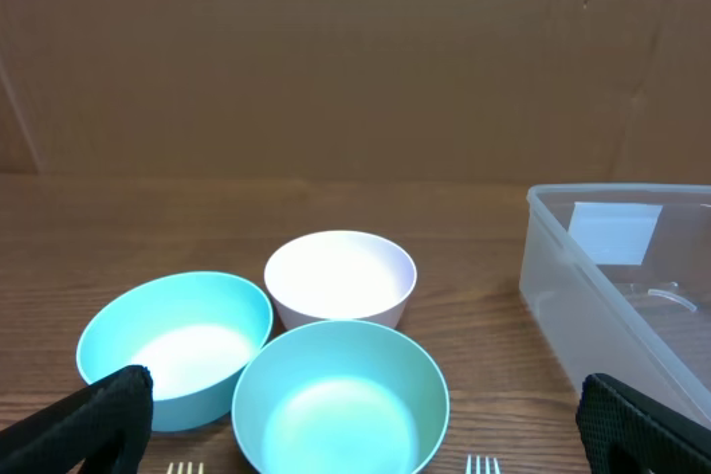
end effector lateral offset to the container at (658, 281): Right by 11.0 inches.
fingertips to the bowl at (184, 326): 11.1 inches.
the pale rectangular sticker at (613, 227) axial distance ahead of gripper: 11.0 inches.
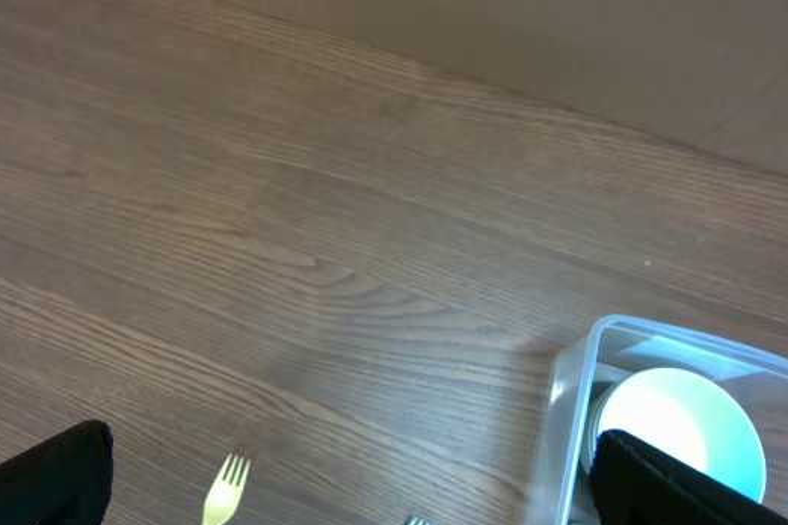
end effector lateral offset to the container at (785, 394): Right by 12.6 inches.
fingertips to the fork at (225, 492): 13.9 inches.
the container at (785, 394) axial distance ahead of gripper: 8.5 inches.
